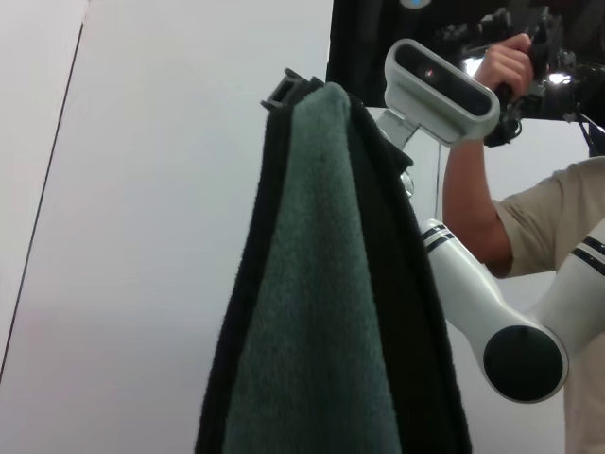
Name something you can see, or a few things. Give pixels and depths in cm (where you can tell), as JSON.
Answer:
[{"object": "person", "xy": [529, 246], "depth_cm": 78.4}, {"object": "towel", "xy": [321, 313]}]

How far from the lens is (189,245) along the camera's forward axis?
0.872 metres

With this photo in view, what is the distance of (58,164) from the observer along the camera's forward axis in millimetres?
868

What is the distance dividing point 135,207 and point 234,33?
13.14 inches

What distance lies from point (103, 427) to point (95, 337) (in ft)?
0.401

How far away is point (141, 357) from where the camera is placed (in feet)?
2.701

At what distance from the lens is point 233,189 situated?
0.902 m

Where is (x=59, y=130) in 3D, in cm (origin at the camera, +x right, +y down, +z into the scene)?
(-35.8, -14.9, 87.8)

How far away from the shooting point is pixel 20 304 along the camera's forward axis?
0.810 m

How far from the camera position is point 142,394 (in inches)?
31.95

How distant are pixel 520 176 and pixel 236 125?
0.658m

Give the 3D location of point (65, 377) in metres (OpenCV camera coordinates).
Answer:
(-0.317, 0.205, 0.801)

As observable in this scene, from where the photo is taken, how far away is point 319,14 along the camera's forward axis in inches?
38.80

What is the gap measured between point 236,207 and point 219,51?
0.263 metres

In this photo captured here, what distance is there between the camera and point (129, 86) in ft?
2.994
